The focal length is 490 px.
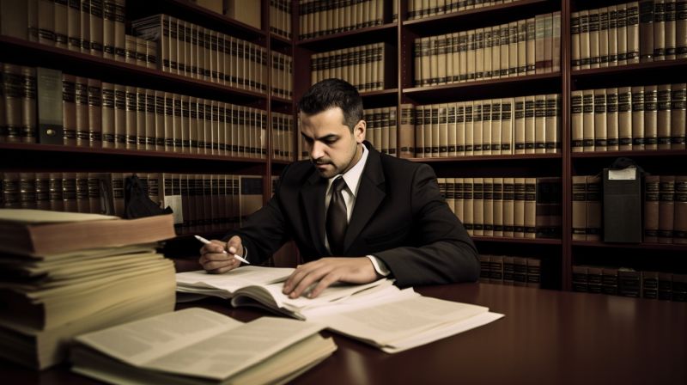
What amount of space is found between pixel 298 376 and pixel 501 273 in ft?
7.32

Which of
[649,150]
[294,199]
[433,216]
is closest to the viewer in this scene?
[433,216]

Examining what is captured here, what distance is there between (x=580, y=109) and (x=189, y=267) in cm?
197

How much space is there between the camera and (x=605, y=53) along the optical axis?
2.34m

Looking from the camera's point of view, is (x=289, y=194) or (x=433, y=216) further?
(x=289, y=194)

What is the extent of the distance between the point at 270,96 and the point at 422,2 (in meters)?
1.03

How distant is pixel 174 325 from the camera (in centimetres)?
64

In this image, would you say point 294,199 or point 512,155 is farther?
point 512,155

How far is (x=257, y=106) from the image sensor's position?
2.98 meters

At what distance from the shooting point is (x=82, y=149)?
6.55 feet

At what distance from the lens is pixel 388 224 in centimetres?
160

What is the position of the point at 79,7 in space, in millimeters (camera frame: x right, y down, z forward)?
(-1071, -751, 1991)

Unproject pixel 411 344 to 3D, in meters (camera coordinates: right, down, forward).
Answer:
(0.09, 0.21, 0.68)

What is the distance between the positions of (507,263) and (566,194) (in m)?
0.47

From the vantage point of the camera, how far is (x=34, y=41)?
6.12ft

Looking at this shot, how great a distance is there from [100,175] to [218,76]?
831 millimetres

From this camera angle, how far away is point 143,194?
6.86 ft

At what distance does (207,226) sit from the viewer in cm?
252

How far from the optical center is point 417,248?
1.17 metres

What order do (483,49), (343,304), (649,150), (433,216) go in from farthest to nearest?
(483,49) → (649,150) → (433,216) → (343,304)

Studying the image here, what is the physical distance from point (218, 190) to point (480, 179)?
139 centimetres

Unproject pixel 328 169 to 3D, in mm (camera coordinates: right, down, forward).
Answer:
(-52, -79, 1698)

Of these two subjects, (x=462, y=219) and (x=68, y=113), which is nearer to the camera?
(x=68, y=113)
